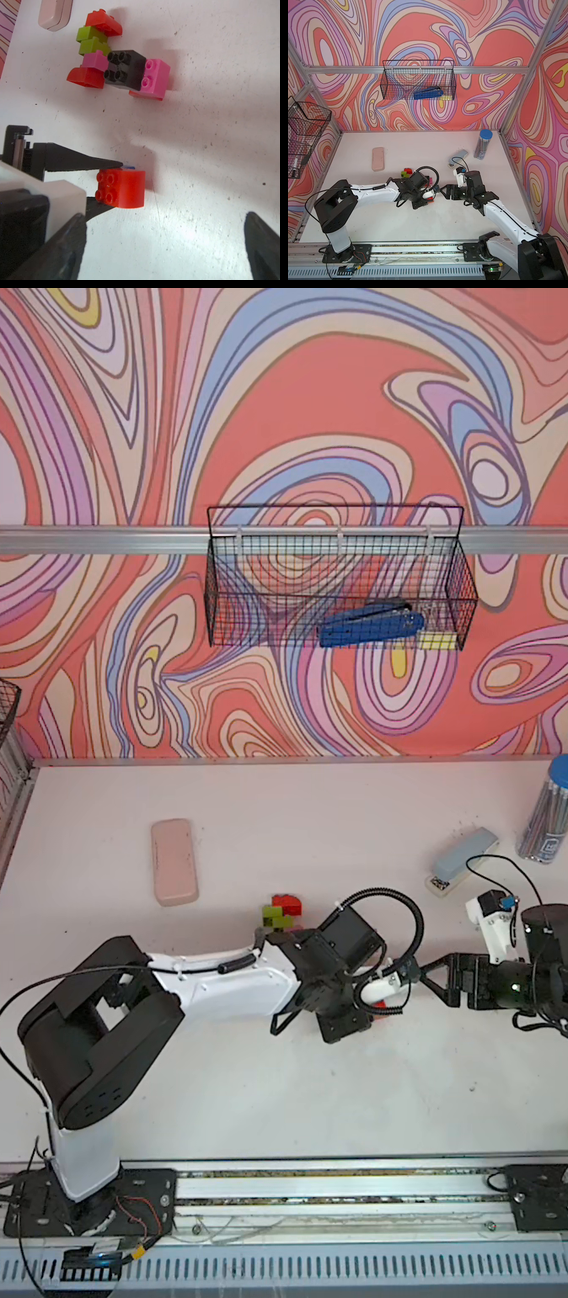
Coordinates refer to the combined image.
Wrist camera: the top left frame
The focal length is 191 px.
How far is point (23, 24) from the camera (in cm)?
53.8
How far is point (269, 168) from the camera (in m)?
0.15
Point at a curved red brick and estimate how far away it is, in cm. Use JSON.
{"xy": [123, 189], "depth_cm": 18.5}
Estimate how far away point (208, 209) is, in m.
0.17
